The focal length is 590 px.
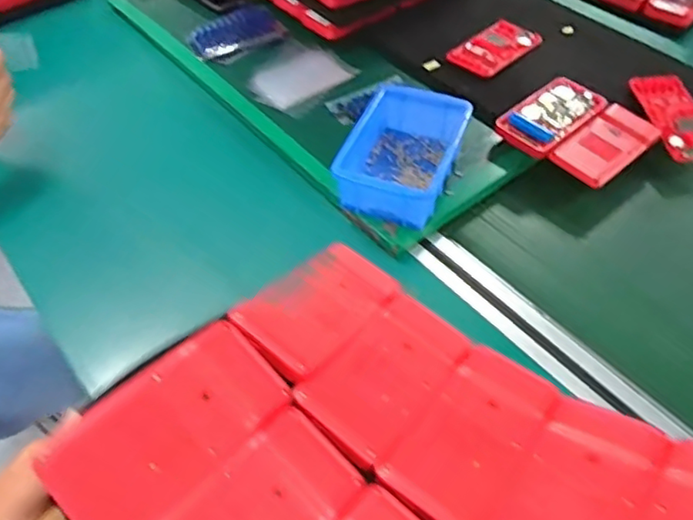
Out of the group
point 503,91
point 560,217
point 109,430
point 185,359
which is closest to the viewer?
point 109,430

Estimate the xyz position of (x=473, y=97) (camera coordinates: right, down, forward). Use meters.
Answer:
(0.145, -0.185, 0.673)

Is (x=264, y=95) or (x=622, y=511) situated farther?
(x=264, y=95)

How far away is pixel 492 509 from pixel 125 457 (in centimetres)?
18.7

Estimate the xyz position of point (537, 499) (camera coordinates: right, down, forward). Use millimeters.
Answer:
(100, 125, 308)

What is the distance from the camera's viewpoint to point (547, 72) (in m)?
0.691

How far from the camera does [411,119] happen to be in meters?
0.637

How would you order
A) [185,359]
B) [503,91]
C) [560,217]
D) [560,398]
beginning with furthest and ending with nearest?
[503,91] → [560,217] → [560,398] → [185,359]

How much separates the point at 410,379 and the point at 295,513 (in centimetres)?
10.7

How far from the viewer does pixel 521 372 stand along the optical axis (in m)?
0.375

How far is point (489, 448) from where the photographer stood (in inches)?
13.07

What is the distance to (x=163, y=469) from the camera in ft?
0.948

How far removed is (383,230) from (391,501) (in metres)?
0.294

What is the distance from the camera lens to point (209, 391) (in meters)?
0.316

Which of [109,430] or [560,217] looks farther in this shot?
[560,217]

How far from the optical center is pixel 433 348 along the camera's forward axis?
1.256ft

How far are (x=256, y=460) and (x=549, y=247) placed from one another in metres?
0.391

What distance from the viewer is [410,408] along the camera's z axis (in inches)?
13.71

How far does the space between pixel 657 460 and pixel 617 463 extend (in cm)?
2.1

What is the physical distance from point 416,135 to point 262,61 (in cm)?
23.2

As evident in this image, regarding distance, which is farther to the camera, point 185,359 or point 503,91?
point 503,91

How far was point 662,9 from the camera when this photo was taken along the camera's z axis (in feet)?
2.676

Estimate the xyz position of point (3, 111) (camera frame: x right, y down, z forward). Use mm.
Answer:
(-347, -150, 598)
